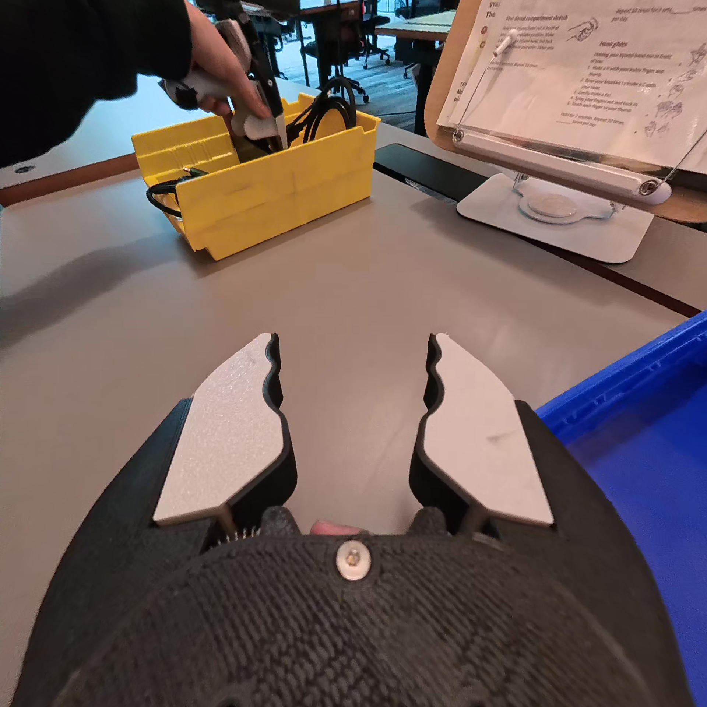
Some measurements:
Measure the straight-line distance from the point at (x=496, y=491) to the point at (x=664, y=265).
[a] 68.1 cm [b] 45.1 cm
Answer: b
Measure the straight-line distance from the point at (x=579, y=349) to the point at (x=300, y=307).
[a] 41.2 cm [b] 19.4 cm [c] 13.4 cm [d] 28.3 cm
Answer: d
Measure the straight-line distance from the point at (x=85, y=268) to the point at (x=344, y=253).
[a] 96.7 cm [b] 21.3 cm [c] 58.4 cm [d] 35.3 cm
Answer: d
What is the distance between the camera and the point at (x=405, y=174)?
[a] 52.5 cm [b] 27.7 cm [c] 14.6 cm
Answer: a
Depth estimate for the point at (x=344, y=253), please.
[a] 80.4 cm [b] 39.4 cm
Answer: b
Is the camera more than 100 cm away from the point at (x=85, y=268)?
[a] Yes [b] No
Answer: b
